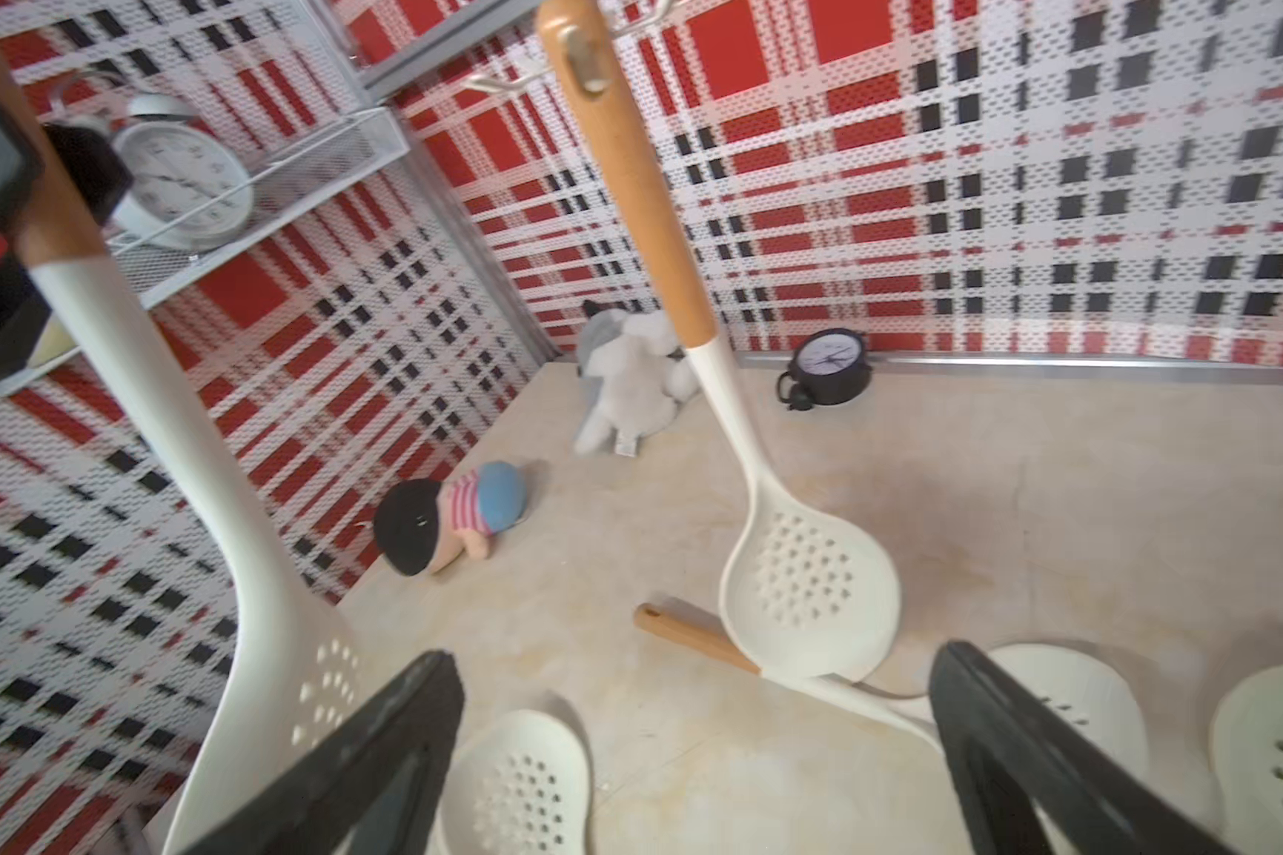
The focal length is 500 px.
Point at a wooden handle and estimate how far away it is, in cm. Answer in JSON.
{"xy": [574, 32], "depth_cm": 15.2}
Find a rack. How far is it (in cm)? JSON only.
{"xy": [352, 149], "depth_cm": 63.4}
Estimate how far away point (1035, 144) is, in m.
0.431
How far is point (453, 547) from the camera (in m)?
0.615
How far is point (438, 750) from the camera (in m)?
0.090
